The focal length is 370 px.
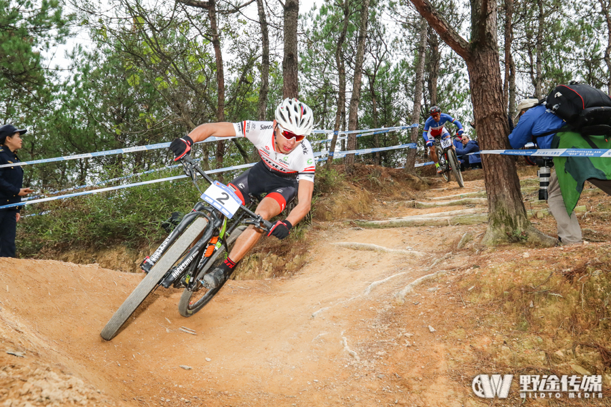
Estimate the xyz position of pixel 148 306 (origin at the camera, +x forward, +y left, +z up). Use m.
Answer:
(3.81, 1.61, -1.06)

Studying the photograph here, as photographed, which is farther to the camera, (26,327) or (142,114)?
(142,114)

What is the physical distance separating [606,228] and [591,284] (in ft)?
7.92

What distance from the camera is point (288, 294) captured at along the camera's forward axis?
15.5ft

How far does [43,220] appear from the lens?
8.04 metres

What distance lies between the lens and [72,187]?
919 cm

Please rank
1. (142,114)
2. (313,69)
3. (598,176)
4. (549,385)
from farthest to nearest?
(313,69) > (142,114) > (598,176) > (549,385)

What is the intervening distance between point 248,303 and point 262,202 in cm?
141

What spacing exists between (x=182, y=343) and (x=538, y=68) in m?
15.7

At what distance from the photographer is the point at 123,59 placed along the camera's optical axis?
34.5ft

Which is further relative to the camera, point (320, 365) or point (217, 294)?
point (217, 294)

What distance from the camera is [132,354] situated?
2.86m

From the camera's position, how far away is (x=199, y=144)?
36.1 ft

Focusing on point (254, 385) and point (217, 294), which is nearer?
point (254, 385)

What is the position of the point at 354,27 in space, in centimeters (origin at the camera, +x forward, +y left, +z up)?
(1630, -213, 773)

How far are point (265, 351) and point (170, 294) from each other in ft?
5.83

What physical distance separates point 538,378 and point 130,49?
1043 cm

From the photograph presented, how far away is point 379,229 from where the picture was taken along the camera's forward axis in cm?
693

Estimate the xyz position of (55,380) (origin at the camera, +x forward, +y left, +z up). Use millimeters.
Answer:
(1774, 1195, -848)

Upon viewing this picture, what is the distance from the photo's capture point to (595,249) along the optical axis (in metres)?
3.12

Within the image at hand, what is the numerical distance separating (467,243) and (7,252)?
241 inches

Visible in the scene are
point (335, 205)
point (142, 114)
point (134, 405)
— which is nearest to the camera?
point (134, 405)

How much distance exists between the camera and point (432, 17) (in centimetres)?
431
